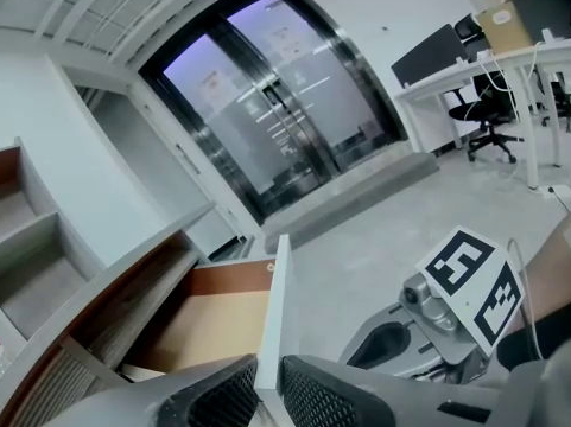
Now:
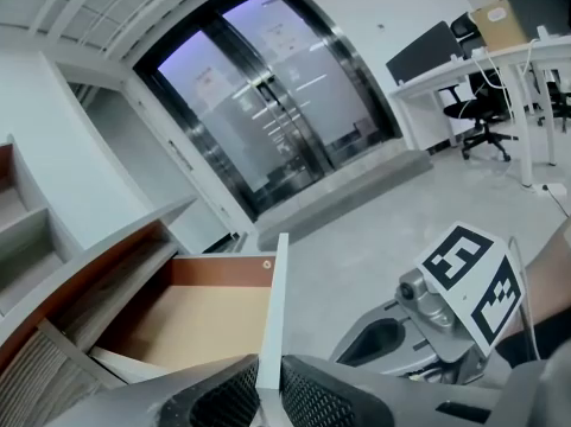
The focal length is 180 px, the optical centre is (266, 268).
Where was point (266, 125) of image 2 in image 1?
[271, 127]
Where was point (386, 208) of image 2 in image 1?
[393, 210]
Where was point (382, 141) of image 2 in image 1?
[388, 144]
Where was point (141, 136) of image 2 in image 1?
[148, 140]
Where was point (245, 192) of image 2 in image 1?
[251, 195]
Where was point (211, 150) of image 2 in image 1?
[217, 152]
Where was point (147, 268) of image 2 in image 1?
[169, 279]
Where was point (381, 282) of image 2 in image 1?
[386, 286]
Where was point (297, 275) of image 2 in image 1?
[305, 279]
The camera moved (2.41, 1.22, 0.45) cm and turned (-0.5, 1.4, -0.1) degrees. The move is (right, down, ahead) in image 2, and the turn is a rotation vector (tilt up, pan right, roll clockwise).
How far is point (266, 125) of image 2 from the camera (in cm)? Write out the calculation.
Same point in image 1: (271, 127)
Lens distortion: too large to triangulate
Estimated depth ≈ 152.0 cm
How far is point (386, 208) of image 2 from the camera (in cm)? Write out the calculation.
Same point in image 1: (393, 210)
Lens distortion: too large to triangulate
Estimated depth ≈ 118.6 cm
